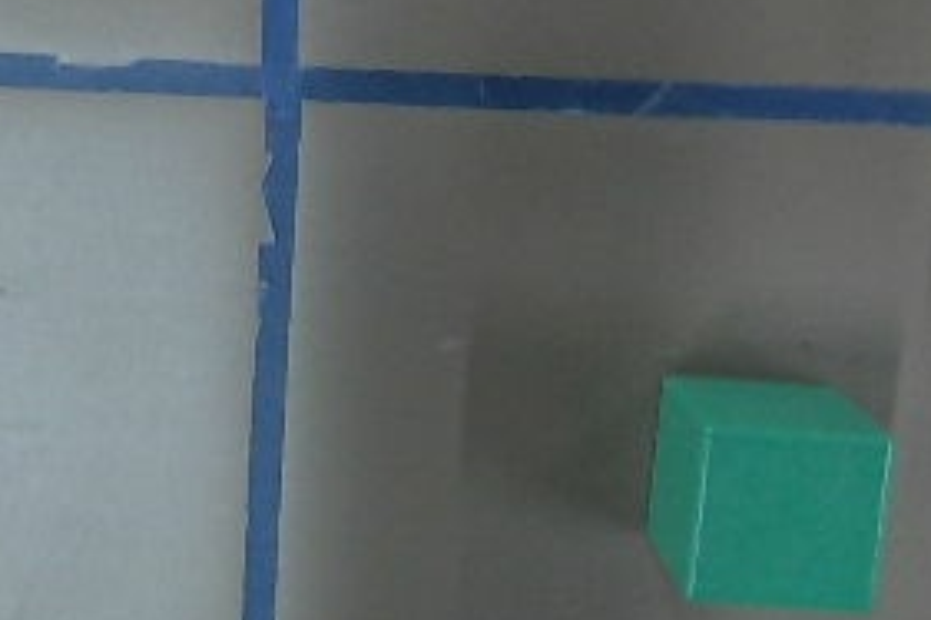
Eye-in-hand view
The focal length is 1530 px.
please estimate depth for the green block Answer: The range from the camera to the green block is 0.402 meters.
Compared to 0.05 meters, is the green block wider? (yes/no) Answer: yes
